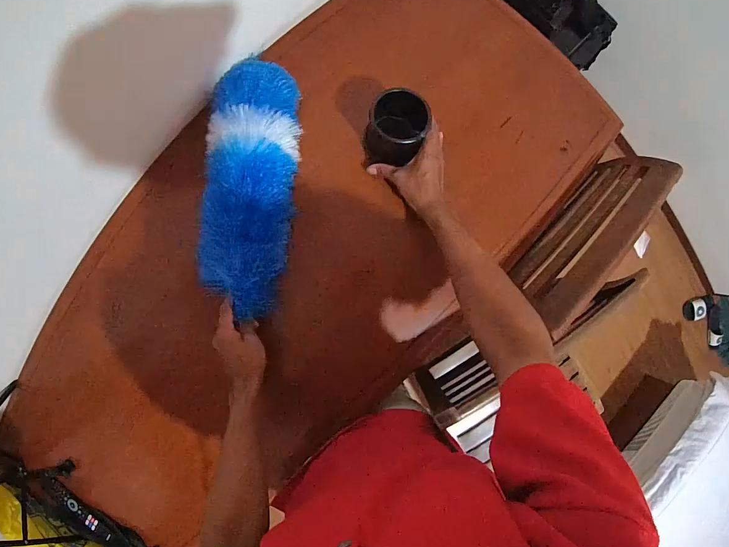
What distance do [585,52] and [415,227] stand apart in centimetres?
90.8

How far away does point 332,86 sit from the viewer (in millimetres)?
604

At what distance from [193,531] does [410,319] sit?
2.115 feet

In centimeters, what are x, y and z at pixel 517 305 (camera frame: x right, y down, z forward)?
(17.8, 3.6, 41.6)

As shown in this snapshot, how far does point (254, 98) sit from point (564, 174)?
0.554m

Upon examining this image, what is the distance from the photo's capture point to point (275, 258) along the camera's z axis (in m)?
0.582

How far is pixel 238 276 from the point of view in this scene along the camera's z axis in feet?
1.808

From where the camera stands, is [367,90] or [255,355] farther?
[367,90]

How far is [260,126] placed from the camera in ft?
1.767

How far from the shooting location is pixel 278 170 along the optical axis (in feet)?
1.840

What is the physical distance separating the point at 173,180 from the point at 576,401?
687 mm

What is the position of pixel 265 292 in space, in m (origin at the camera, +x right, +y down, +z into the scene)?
(-0.153, 0.029, 0.581)

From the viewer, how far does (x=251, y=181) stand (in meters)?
0.545

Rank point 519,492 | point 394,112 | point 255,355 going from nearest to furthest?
point 519,492 < point 255,355 < point 394,112

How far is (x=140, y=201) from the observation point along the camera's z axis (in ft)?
2.009

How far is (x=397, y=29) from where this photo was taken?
0.600 m

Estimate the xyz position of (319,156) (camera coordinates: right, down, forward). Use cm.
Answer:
(-7.4, -19.5, 61.5)

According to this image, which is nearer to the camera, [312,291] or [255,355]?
[255,355]

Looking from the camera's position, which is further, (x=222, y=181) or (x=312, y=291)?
(x=312, y=291)

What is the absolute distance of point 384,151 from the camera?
0.583 m

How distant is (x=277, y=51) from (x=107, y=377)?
27.53 inches

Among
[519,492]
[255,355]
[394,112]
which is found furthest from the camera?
[394,112]

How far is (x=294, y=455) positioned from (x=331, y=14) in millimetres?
805
